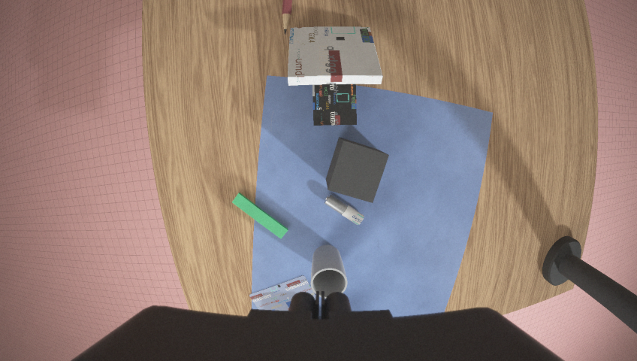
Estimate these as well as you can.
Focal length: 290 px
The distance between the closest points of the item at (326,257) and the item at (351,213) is 4.2 cm.
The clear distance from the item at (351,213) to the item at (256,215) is 5.7 cm.
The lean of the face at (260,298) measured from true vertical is 90 deg.
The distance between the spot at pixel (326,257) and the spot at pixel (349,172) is 10.5 cm.
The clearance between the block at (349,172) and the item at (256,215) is 7.8 cm.
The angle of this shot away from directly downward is 12 deg.
